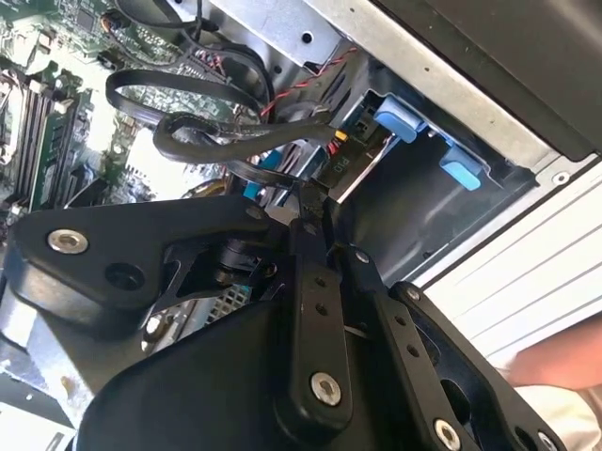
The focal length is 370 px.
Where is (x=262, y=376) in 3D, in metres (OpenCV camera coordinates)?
(-0.007, 0.029, 0.070)

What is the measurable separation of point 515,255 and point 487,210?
24.5 centimetres

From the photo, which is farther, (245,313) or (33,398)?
(33,398)

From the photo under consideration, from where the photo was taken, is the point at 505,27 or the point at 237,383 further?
the point at 505,27

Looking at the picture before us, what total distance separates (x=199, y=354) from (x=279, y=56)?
9.64 inches

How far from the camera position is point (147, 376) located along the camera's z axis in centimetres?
6.0

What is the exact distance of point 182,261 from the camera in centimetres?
9.5

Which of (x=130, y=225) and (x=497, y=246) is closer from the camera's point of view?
(x=130, y=225)

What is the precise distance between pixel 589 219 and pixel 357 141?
11.51 inches

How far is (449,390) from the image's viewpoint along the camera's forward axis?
0.10 m

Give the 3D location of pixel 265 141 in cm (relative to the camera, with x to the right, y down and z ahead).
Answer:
(-1.2, -2.9, 13.0)

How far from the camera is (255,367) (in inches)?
2.80

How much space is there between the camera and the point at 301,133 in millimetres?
139

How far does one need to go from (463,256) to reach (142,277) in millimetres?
129

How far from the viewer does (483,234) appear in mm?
147

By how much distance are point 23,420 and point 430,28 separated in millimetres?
421

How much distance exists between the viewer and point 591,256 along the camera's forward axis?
345mm

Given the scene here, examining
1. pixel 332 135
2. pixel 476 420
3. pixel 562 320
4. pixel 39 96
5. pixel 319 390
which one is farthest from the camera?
pixel 562 320

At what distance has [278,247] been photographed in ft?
0.37

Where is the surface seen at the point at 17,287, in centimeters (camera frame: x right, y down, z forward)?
(-5.0, 1.1, 6.5)

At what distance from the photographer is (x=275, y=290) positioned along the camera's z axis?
0.320ft

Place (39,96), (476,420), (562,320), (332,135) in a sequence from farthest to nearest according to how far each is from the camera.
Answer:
(562,320) > (39,96) > (332,135) > (476,420)

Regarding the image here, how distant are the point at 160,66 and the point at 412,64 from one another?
21.8 cm
